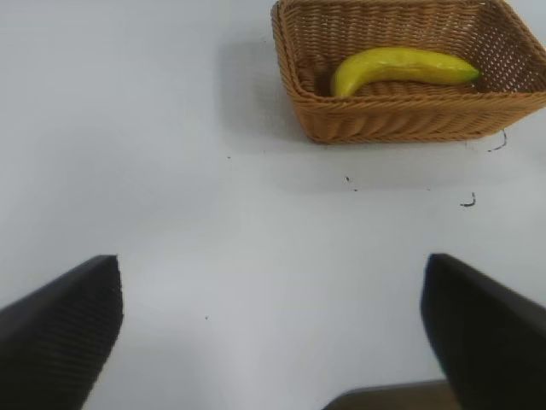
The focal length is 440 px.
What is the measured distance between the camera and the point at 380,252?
0.336m

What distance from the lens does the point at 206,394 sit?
27.1 cm

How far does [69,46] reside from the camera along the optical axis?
0.451 meters

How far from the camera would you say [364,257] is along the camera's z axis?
333 mm

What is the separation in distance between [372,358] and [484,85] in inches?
11.76

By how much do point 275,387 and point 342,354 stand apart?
0.159ft

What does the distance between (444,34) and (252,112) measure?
0.710ft

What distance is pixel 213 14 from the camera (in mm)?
501

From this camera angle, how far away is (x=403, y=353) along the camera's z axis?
0.965ft

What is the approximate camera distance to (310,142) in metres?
0.398

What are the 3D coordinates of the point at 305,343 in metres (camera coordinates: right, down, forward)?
(0.018, 0.099, 0.293)

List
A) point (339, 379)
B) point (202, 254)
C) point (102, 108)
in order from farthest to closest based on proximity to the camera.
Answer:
1. point (102, 108)
2. point (202, 254)
3. point (339, 379)

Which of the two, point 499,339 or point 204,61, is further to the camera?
point 204,61

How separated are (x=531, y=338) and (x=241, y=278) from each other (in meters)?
0.251

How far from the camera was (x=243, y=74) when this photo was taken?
0.448 m

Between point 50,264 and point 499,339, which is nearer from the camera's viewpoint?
point 499,339

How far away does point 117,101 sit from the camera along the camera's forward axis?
41.1 cm

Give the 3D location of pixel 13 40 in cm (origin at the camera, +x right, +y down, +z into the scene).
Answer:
(-26.8, -15.5, 45.0)

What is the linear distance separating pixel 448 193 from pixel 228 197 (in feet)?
0.610

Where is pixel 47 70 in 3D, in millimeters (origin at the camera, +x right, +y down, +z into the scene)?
(-223, -119, 429)

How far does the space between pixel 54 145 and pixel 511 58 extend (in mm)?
415

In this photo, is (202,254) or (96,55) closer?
(202,254)

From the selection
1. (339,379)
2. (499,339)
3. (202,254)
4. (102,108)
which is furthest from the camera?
(102,108)
